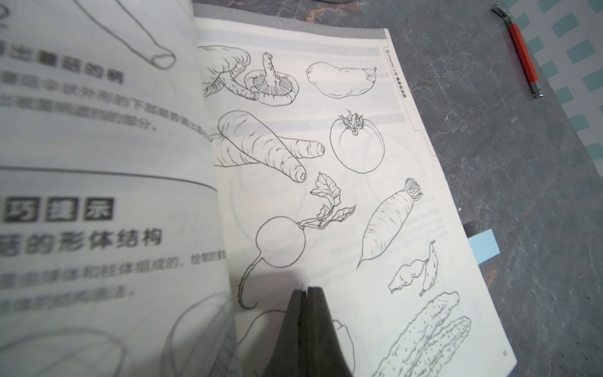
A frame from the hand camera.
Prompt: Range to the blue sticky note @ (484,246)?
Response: Roughly 171 millimetres

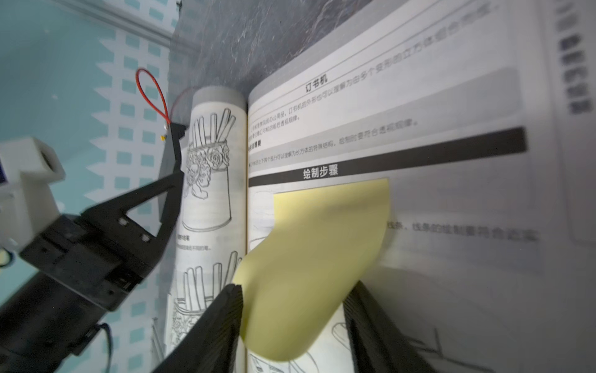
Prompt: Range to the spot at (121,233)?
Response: Roughly 172 millimetres

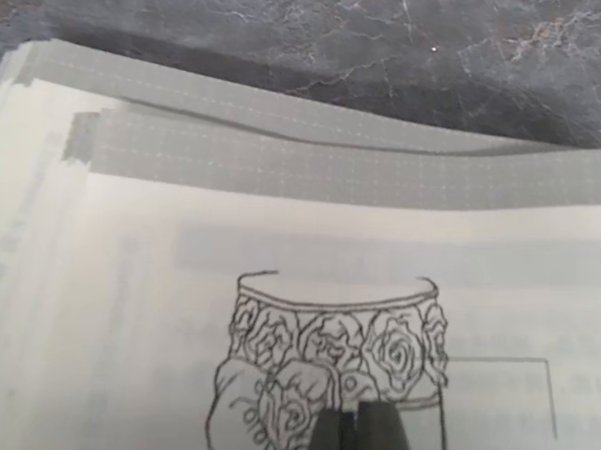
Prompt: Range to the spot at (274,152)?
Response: Roughly 127 millimetres

